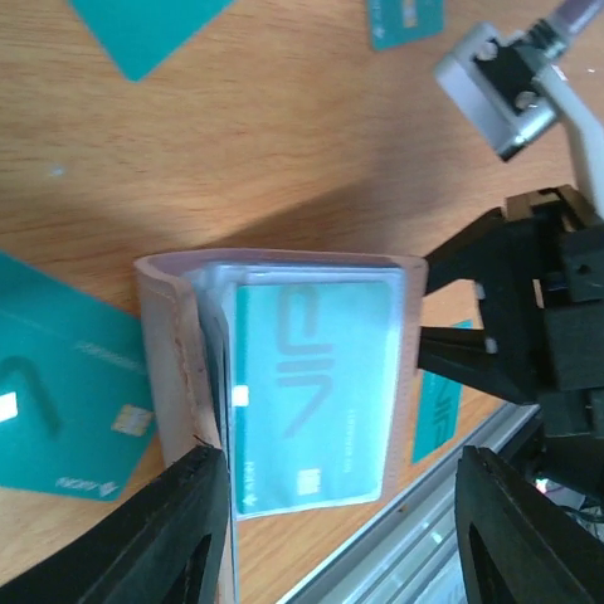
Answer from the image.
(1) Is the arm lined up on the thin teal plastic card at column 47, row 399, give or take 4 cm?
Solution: nope
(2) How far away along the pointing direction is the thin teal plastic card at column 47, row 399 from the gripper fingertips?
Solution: about 33 mm
